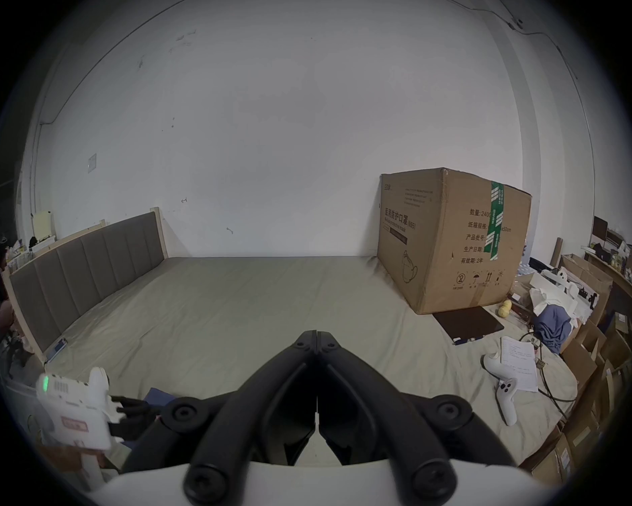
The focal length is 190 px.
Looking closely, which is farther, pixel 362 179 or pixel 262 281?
pixel 362 179

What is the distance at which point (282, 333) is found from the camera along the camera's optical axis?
530 millimetres

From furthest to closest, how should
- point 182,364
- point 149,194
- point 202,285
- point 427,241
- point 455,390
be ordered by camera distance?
point 149,194
point 202,285
point 427,241
point 182,364
point 455,390

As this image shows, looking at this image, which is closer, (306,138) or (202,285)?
(202,285)

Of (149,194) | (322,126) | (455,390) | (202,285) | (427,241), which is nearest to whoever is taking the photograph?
(455,390)

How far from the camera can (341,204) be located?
3.529ft

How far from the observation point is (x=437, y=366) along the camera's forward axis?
1.238 feet

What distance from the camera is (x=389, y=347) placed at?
18.38 inches

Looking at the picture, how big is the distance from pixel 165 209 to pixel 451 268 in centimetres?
164.3

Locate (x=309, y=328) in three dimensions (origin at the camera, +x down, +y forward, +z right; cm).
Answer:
(23.1, 55.6, -2.0)

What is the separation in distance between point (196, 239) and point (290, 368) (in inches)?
52.82

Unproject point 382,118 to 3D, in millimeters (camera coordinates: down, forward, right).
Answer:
(-777, 887, 386)

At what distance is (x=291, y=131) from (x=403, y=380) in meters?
1.187

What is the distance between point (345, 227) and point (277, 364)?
42.67 inches

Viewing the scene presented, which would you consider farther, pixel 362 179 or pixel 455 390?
pixel 362 179

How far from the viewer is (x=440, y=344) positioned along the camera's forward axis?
44.7 centimetres

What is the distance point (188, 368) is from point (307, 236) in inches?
36.08

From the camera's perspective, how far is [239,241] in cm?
114.8

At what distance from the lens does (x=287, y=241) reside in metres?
1.150

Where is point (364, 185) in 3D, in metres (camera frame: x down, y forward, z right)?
(-0.389, 1.036, 0.279)

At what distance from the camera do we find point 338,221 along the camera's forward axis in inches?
43.76

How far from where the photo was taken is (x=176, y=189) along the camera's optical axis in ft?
3.349

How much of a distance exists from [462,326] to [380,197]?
2.664ft
